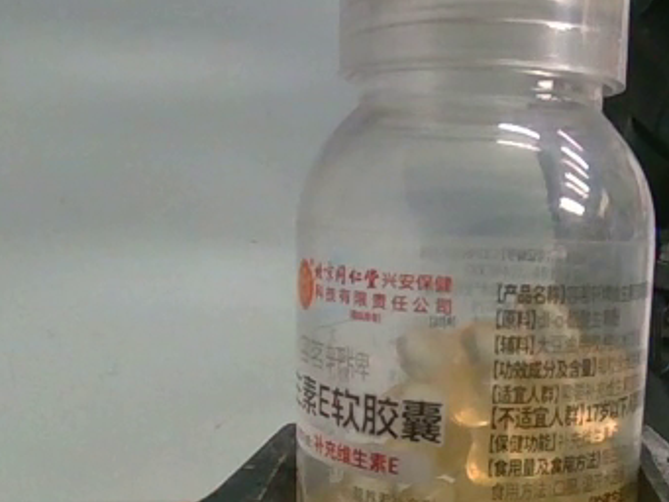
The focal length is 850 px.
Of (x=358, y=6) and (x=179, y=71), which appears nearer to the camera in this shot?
(x=358, y=6)

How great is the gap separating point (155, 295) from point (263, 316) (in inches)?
2.28

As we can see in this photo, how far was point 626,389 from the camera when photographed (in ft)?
0.35

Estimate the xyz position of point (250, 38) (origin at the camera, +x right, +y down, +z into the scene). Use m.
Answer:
(-0.052, -0.138, 0.591)

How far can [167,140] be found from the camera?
53.5cm

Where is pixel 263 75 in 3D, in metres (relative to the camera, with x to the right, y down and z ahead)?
(-0.042, -0.111, 0.570)

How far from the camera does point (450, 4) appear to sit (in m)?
0.10

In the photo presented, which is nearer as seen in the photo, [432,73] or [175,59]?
[432,73]

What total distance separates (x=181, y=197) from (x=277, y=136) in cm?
7.2

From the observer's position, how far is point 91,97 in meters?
0.56

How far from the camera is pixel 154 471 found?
407mm

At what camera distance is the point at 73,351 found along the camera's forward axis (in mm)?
448

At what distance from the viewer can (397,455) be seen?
0.10 meters

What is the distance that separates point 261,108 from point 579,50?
45.8 centimetres

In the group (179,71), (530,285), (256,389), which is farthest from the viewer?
(179,71)

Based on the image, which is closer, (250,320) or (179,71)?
(250,320)

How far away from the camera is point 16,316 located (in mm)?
463

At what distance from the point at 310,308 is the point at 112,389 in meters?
0.34

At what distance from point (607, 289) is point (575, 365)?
0.01 meters

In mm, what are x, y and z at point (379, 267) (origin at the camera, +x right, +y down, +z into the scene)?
(6, 2, 104)

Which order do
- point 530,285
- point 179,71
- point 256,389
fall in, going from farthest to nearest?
point 179,71 → point 256,389 → point 530,285

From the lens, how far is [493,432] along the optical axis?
0.10 meters

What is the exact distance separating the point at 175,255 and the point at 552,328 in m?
0.40
